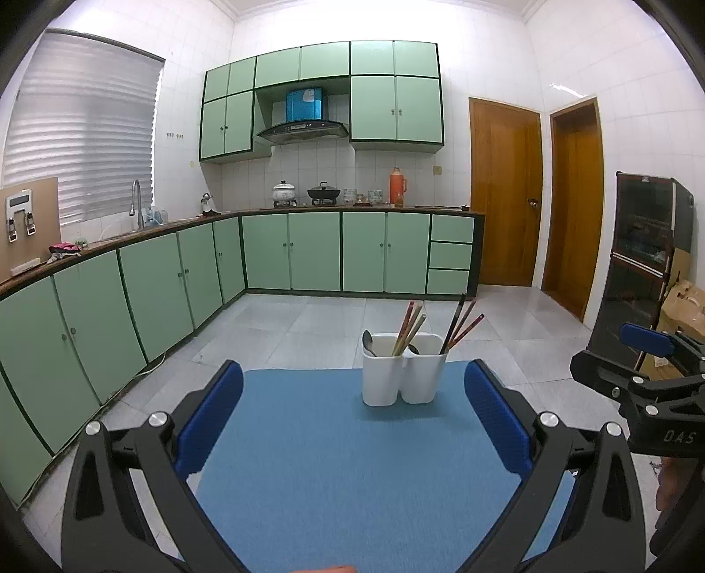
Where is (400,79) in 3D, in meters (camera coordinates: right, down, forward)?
(0.392, -1.795, 1.780)

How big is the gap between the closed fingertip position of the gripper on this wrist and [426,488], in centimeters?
31.9

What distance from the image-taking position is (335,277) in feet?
7.73

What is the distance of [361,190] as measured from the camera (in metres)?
2.59

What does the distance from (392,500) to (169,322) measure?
5.373ft

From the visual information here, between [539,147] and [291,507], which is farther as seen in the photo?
[539,147]

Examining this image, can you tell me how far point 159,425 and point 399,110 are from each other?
2430mm

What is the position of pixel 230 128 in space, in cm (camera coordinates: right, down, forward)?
(-118.4, -153.2, 206.5)

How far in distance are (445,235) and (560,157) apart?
1757 mm

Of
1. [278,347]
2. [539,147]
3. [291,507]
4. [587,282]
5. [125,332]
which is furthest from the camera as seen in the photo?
[539,147]

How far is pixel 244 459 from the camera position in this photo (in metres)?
0.34

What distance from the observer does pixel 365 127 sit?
1975 mm

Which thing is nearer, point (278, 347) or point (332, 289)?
point (278, 347)

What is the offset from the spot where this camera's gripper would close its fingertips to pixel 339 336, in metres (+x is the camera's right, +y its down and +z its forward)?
(-0.100, 0.276, 1.618)

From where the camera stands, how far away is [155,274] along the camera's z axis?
1.27 m

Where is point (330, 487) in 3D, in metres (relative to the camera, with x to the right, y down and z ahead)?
(-0.034, 0.282, 0.309)

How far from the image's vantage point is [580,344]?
1462 millimetres

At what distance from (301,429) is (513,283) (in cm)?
302.5

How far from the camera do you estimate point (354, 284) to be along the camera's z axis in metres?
2.36

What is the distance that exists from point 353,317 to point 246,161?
2.09 m

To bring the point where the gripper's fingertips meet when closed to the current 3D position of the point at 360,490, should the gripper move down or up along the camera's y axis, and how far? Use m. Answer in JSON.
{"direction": "down", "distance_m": 0.248}

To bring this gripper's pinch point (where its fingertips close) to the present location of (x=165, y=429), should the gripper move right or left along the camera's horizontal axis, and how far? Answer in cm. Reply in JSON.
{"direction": "left", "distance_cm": 6.0}

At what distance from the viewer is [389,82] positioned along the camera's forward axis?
70.95 inches

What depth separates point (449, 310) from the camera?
2.11 metres

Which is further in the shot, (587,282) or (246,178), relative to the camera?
(246,178)

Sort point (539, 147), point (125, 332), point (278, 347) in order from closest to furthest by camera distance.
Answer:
point (125, 332) < point (278, 347) < point (539, 147)

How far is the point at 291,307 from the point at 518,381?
1750 millimetres
